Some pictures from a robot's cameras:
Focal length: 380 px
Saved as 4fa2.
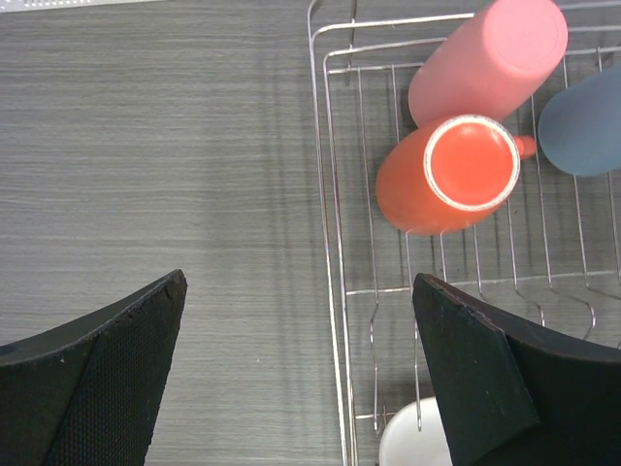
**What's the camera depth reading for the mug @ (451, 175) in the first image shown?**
Approximately 8.7 inches.

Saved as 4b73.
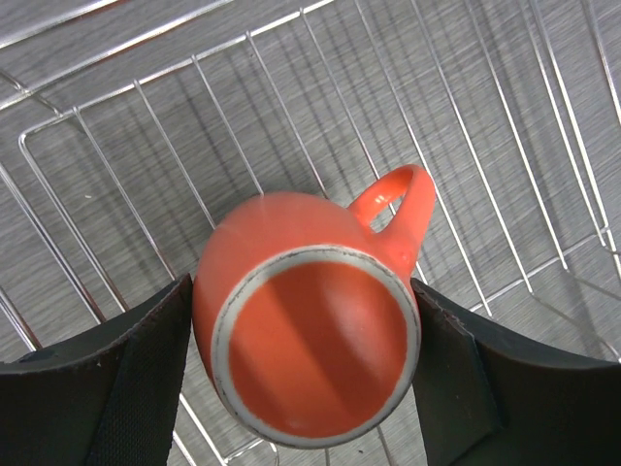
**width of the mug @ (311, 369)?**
Approximately 2.6 inches.

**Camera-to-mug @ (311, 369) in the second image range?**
Approximately 3.9 inches.

